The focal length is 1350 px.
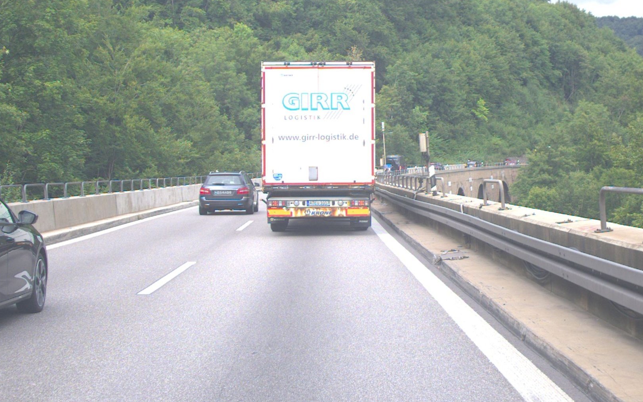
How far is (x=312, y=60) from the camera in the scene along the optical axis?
96.7 feet

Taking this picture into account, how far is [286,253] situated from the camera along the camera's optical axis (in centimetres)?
2605

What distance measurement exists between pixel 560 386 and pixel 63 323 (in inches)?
245

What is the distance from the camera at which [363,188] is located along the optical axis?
29.6 m

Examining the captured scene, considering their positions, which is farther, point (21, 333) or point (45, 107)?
point (45, 107)

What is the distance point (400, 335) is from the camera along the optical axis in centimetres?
1295

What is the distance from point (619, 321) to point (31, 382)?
15.7 ft

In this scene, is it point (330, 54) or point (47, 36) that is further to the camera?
point (47, 36)

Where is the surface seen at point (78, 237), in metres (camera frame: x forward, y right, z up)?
(30.84, -5.51, -0.82)

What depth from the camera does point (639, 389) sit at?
28.5 ft

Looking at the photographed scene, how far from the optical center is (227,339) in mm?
12634

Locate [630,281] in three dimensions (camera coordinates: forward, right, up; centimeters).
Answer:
(996, 227, -59)

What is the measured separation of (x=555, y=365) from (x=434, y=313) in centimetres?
435

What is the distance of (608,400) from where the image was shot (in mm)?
8811

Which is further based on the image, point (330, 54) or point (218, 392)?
point (330, 54)

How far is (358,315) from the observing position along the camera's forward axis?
14689mm

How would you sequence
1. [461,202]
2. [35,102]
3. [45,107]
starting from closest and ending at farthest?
[461,202], [35,102], [45,107]

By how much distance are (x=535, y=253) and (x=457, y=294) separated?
6.91ft

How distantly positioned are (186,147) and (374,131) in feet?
164

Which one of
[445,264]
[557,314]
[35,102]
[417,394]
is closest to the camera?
[417,394]

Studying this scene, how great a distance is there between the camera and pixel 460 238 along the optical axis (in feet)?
85.7

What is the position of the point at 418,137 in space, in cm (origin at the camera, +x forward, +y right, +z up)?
(2972, 213, 137)

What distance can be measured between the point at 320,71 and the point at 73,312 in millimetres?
14984
